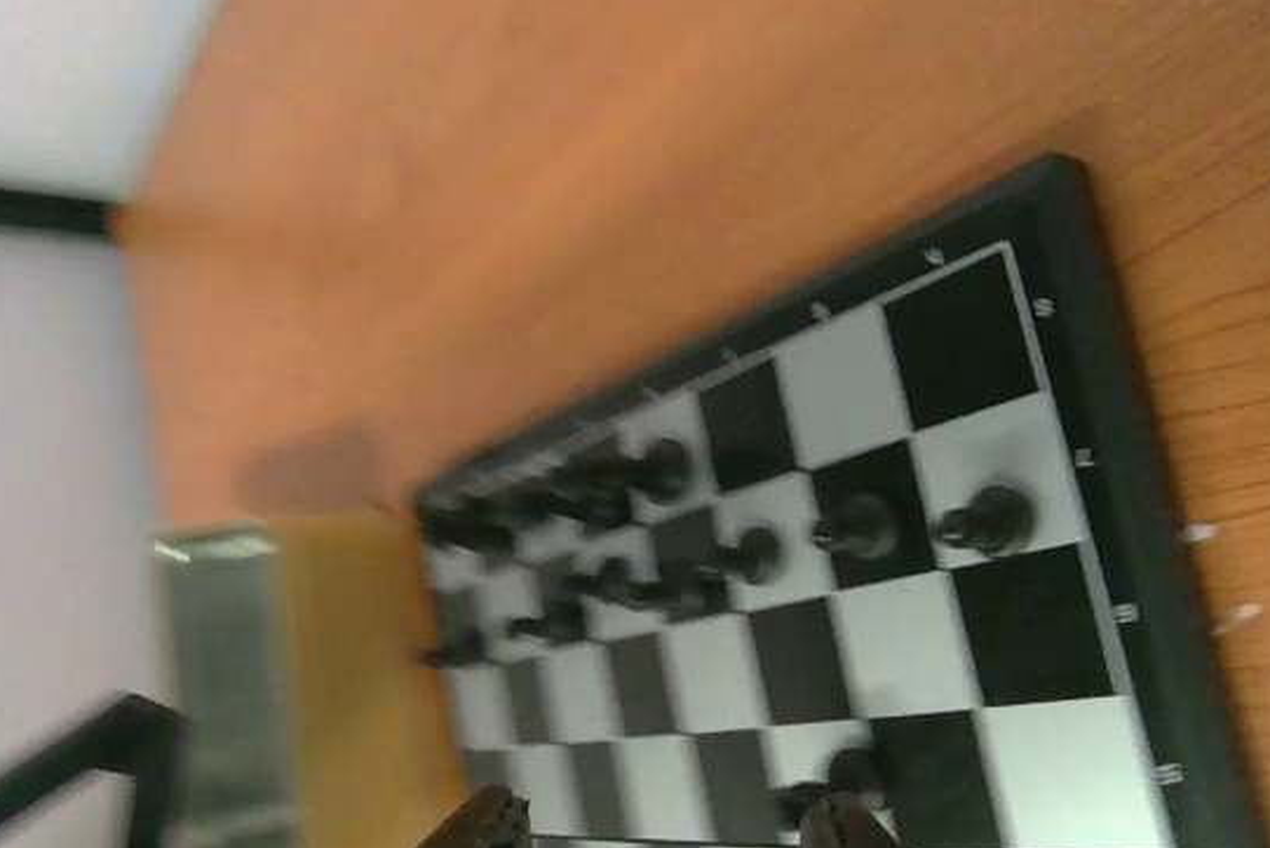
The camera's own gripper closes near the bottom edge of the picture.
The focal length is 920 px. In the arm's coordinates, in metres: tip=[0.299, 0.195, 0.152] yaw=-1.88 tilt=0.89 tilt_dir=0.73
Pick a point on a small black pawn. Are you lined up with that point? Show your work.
Small black pawn: pixel (994, 525)
Spot straight below the gripper: (1135, 643)
Gap right in the picture: about -0.025 m
Gap up in the picture: about 0.022 m
Picture right, in the arm's axes = (cos(yaw), sin(yaw)) = (cos(-1.88), sin(-1.88)) = (-0.304, -0.953)
Picture up, in the arm's axes = (-sin(yaw), cos(yaw)) = (0.953, -0.304)
Move = gap right * picture right + gap up * picture up = -0.025 * (-0.304, -0.953) + 0.022 * (0.953, -0.304) = (0.029, 0.017) m
Goal = tip + move = (0.299, 0.195) + (0.029, 0.017) = (0.328, 0.212) m
Length of the move = sqrt(0.029^2 + 0.017^2) = 0.034 m
Lined up (within 0.02 m)? 0.034 >= 0.02, so no
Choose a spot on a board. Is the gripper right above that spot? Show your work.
Board: pixel (1034, 701)
Spot straight below the gripper: (1135, 643)
Gap right in the picture: about -0.020 m
Gap up in the picture: about -0.015 m
Picture right, in the arm's axes = (cos(yaw), sin(yaw)) = (cos(-1.88), sin(-1.88)) = (-0.304, -0.953)
Picture up, in the arm's axes = (-sin(yaw), cos(yaw)) = (0.953, -0.304)
Move = gap right * picture right + gap up * picture up = -0.020 * (-0.304, -0.953) + (-0.015) * (0.953, -0.304) = (-0.008, 0.024) m
Goal = tip + move = (0.299, 0.195) + (-0.008, 0.024) = (0.291, 0.219) m
Length of the move = sqrt((-0.008)^2 + 0.024^2) = 0.025 m
Lined up (within 0.02 m)? 0.025 >= 0.02, so no
